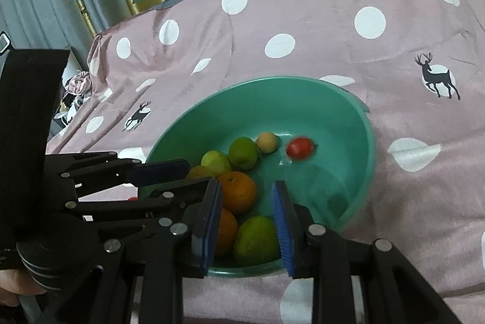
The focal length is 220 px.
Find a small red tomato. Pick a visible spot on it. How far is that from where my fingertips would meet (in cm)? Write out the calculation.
Where the fingertips would meet: at (250, 192), depth ≈ 12.9 cm
Small red tomato: at (300, 148), depth ≈ 23.2 cm
Forward = object depth − fingertip depth = 23.2 − 12.9 = 10.3 cm
Right of the fingertips ≈ 5.4 cm
Down from the fingertips ≈ -1.8 cm
Straight-line distance = √(forward² + right² + down²) = √(10.3² + 5.4² + (-1.8)²) = 11.8 cm
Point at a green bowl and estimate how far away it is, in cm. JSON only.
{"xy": [330, 183], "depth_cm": 20.9}
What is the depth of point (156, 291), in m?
0.048
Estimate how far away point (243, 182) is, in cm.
20.5
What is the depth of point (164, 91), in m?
0.504
